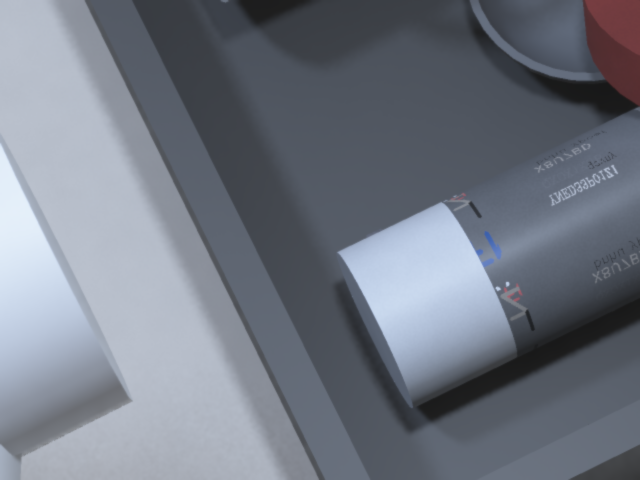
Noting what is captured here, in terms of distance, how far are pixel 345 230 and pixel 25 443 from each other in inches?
13.95

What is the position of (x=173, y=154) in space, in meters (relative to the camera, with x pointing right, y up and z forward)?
(-0.049, 0.029, 0.788)

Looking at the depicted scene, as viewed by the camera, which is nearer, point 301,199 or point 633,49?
point 633,49

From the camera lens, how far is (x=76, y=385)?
498 millimetres

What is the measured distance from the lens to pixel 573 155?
2.612 ft

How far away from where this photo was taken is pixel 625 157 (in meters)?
0.79

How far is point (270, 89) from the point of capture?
870 mm

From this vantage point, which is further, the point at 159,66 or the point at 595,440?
the point at 159,66

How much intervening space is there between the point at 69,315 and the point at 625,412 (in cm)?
30.3

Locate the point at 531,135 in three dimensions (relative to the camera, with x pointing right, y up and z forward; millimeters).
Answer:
(78, 38, 857)

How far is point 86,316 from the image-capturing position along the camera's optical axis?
499mm

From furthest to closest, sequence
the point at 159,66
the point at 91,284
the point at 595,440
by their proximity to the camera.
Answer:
the point at 91,284 → the point at 159,66 → the point at 595,440

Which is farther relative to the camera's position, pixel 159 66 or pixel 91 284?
pixel 91 284

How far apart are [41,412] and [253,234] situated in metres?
0.36

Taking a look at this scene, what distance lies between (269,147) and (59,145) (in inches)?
3.13

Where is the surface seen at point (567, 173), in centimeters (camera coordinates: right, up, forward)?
(8.4, 2.3, 79.1)

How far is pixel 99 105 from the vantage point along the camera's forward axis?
34.52 inches

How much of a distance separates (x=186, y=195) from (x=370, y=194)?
0.313 ft

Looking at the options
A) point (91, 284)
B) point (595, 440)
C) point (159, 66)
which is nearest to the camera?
point (595, 440)

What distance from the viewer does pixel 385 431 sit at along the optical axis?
2.713ft

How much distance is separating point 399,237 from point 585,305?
0.07m

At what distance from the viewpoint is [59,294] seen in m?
0.49

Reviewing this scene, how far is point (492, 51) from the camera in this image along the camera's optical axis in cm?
86.8
